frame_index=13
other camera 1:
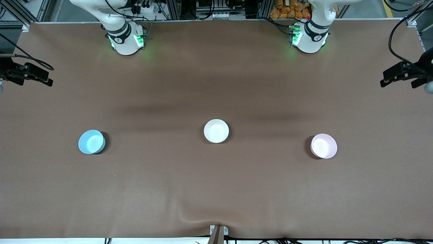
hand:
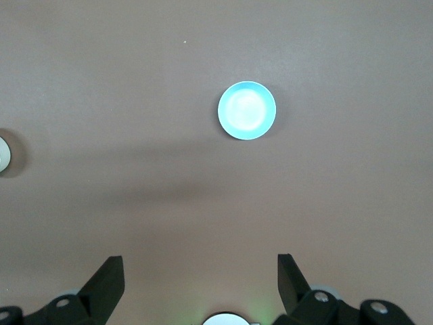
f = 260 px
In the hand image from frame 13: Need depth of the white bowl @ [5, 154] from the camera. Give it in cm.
About 60.8 centimetres.
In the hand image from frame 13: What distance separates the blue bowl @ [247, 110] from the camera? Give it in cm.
Close to 58.4 centimetres.
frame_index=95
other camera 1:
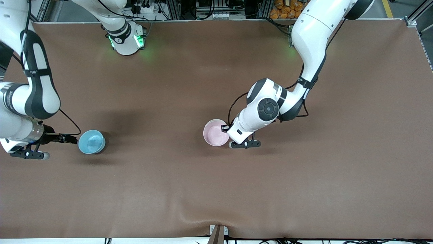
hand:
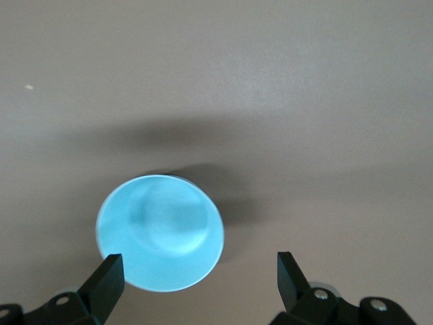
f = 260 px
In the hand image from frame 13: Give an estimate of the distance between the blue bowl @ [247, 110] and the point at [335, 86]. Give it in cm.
I get 19.9 centimetres.
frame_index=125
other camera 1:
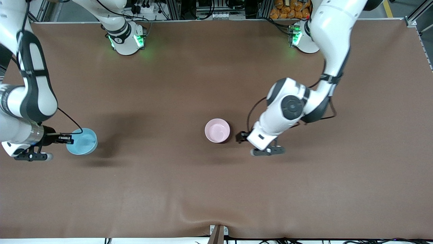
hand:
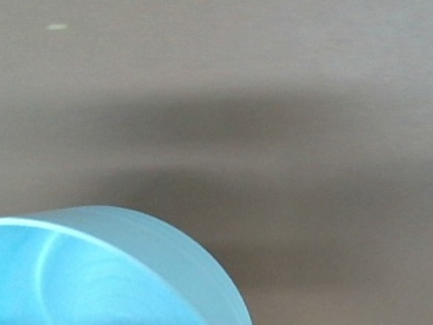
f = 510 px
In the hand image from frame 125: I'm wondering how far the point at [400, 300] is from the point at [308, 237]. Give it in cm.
Approximately 7.2 centimetres.
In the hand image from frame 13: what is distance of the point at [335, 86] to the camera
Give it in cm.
Close to 57.1 centimetres.
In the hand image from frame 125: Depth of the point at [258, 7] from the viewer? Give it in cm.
The point at [258, 7] sits about 29.7 centimetres away.
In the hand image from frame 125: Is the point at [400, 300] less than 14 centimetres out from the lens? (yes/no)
no
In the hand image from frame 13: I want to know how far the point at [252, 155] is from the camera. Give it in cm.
The point at [252, 155] sits about 61.2 centimetres away.
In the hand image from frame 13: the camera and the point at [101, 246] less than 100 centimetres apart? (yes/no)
yes
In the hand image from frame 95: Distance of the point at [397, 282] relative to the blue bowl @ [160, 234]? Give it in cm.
Approximately 28.9 centimetres.
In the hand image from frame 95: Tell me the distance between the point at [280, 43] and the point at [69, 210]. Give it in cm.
roughly 29.4 centimetres
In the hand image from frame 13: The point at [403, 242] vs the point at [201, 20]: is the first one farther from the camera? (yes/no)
yes
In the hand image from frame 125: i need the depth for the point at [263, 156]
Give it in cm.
About 31.0 centimetres from the camera.
